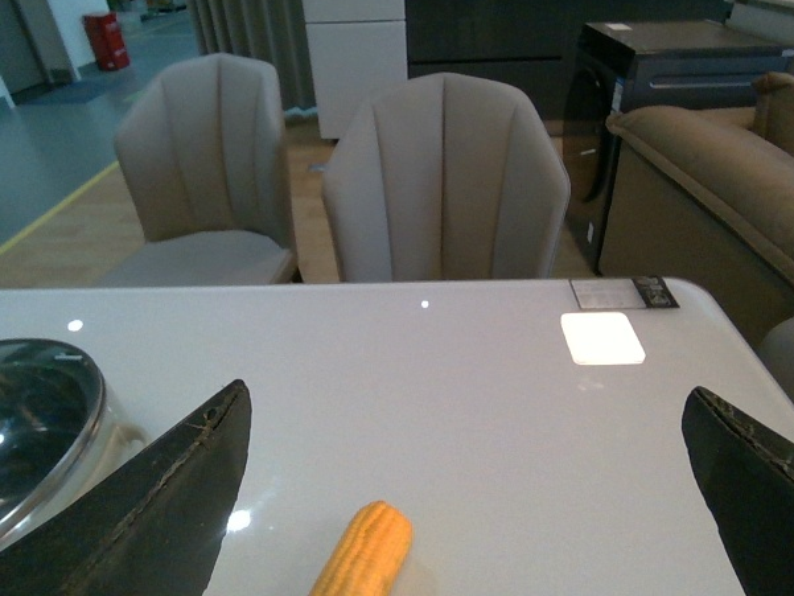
- Would you say the bare yellow-orange corn cob is less than 500 mm from the gripper's fingertips? True or false?
- true
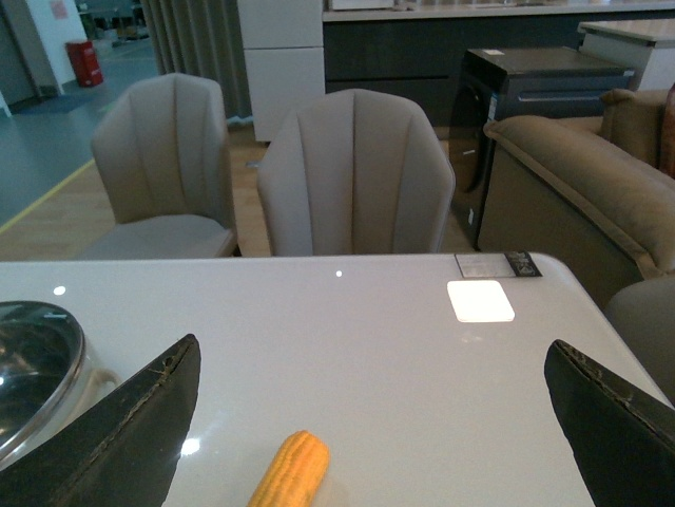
- Would you say the bare yellow-orange corn cob is less than 600 mm from the gripper's fingertips? True or false?
- true
